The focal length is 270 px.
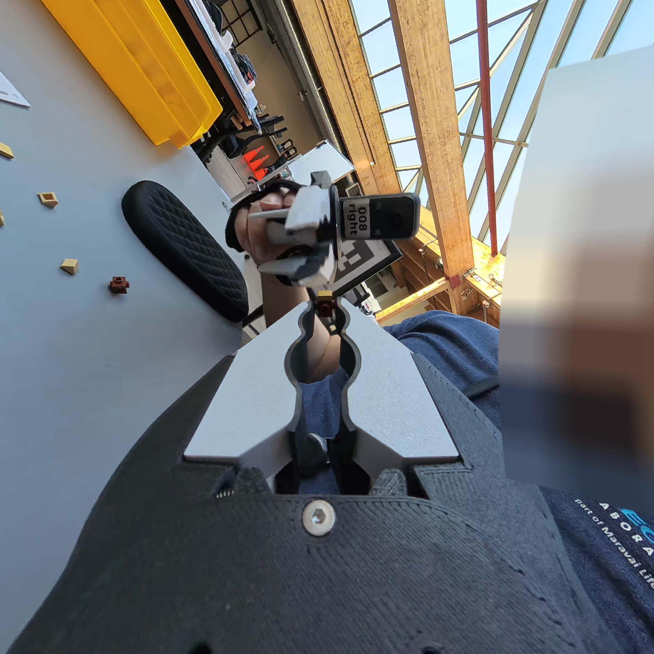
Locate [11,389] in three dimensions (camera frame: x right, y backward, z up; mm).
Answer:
(-141, -122, -28)

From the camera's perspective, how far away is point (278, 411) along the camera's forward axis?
0.075 m

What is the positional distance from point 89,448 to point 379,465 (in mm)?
154

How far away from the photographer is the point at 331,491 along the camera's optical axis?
0.697 feet

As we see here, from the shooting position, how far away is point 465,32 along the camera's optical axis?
182.94 inches

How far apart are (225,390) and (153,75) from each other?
1.613 ft

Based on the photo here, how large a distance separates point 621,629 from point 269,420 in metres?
0.238

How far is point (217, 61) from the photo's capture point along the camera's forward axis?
1225 millimetres

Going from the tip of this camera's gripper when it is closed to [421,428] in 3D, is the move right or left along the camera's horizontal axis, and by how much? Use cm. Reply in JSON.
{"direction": "right", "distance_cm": 2.5}

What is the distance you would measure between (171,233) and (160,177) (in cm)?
15.2

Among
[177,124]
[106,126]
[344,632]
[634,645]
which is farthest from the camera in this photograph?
[177,124]

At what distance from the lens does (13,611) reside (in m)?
0.094

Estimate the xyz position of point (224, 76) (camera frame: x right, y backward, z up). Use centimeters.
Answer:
(-47.2, -126.2, 115.4)

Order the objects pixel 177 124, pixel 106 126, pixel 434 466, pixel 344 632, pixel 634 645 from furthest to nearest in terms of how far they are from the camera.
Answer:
pixel 177 124
pixel 106 126
pixel 634 645
pixel 434 466
pixel 344 632

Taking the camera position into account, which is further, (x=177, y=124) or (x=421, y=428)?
(x=177, y=124)

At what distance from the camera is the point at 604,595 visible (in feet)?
0.519

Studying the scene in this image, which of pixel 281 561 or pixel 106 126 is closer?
pixel 281 561

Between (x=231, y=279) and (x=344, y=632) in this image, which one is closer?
(x=344, y=632)

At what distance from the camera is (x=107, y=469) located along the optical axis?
0.142m

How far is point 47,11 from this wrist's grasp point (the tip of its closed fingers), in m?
0.497

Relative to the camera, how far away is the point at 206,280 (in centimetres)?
30.8

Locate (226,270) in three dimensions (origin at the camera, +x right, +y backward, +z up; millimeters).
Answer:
(-137, -372, 76)

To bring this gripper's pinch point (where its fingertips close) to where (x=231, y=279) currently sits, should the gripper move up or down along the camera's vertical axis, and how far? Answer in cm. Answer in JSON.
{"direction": "up", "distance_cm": 5.0}

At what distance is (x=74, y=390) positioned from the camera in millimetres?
146

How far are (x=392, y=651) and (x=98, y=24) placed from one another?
0.574 m

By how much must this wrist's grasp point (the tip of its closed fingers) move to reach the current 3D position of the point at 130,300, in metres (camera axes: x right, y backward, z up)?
(-0.152, -0.061, 0.006)
